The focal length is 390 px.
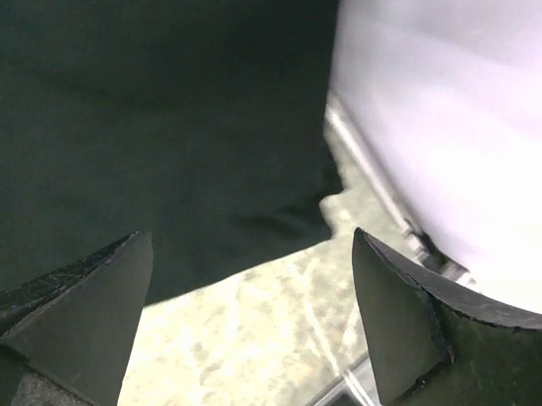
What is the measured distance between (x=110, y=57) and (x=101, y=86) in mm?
14

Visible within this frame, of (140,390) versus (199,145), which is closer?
(199,145)

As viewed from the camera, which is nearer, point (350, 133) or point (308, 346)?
point (350, 133)

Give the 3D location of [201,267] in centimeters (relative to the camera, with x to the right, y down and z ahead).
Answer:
(-4.3, 4.0, 24.3)

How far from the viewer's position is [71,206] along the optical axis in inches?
7.83

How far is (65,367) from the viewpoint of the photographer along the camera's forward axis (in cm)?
8.6

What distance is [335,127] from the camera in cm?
33.8

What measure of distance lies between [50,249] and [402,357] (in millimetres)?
183

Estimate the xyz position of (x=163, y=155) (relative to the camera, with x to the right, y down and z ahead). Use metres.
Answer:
(-0.059, -0.026, 0.213)

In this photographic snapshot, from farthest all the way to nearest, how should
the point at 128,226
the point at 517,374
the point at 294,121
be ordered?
the point at 294,121 > the point at 128,226 > the point at 517,374

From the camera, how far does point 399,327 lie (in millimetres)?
97

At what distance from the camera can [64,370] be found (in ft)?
0.281

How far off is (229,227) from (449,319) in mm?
184

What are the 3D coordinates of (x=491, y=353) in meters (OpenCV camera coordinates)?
(0.032, 0.022, 0.058)

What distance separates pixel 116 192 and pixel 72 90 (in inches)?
2.19

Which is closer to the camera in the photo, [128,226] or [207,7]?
[207,7]

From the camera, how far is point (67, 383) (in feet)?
0.286

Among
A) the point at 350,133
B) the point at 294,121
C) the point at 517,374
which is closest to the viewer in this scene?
the point at 517,374

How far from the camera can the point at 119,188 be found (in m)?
0.207

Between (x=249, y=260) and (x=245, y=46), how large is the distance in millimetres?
132

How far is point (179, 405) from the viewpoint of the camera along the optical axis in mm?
379

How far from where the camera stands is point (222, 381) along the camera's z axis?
0.386m

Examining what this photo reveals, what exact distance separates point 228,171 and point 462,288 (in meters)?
0.164
